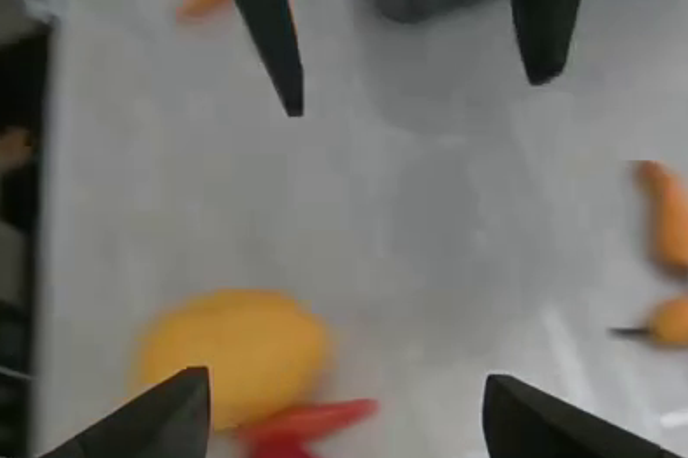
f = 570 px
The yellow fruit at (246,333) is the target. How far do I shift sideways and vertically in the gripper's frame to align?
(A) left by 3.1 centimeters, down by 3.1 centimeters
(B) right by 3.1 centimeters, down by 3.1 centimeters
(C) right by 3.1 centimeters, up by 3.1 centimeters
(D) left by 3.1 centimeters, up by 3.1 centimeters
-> (A) left by 3.1 centimeters, down by 3.1 centimeters
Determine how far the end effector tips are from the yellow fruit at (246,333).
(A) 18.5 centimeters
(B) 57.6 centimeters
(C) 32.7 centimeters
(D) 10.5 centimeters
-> (D) 10.5 centimeters
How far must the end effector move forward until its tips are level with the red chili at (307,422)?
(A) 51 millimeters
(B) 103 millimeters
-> (B) 103 millimeters
